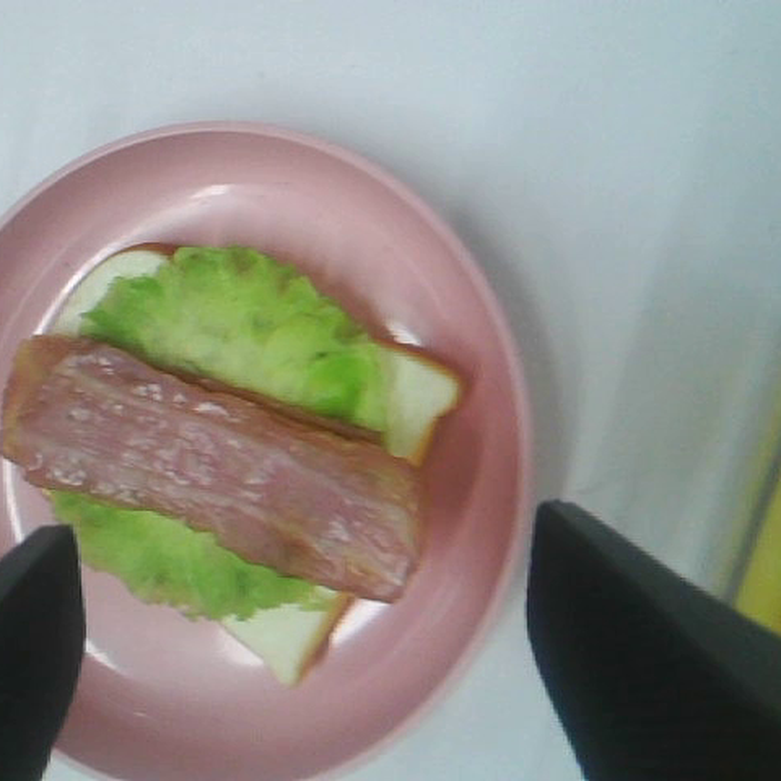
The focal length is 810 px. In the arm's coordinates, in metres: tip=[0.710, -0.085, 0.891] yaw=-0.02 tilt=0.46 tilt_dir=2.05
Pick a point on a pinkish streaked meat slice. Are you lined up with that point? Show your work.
Pinkish streaked meat slice: pixel (313, 503)
Where the gripper would land: (372, 488)
Gap right in the image ~ -0.018 m
Gap up in the image ~ -0.004 m
Image right, in the arm's axes = (cos(yaw), sin(yaw)) = (cos(-0.02), sin(-0.02)) = (1.000, -0.020)
Image up, in the arm's axes = (-sin(yaw), cos(yaw)) = (0.020, 1.000)
Move = gap right * image right + gap up * image up = -0.018 * (1.000, -0.020) + (-0.004) * (0.020, 1.000) = (-0.018, -0.004) m
Goal = tip + move = (0.710, -0.085) + (-0.018, -0.004) = (0.692, -0.089) m
Length of the move = sqrt((-0.018)**2 + (-0.004)**2) = 0.018 m
Lined up (within 0.02 m)? 0.018 < 0.02, so yes
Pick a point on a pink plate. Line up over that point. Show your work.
Pink plate: pixel (176, 703)
Where the gripper would land: (372, 488)
Gap right in the image ~ -0.069 m
Gap up in the image ~ -0.075 m
Image right, in the arm's axes = (cos(yaw), sin(yaw)) = (cos(-0.02), sin(-0.02)) = (1.000, -0.020)
Image up, in the arm's axes = (-sin(yaw), cos(yaw)) = (0.020, 1.000)
Move = gap right * image right + gap up * image up = -0.069 * (1.000, -0.020) + (-0.075) * (0.020, 1.000) = (-0.071, -0.074) m
Goal = tip + move = (0.710, -0.085) + (-0.071, -0.074) = (0.639, -0.159) m
Length of the move = sqrt((-0.071)**2 + (-0.074)**2) = 0.103 m
Lined up already (within 0.02 m)? 0.103 >= 0.02, so no
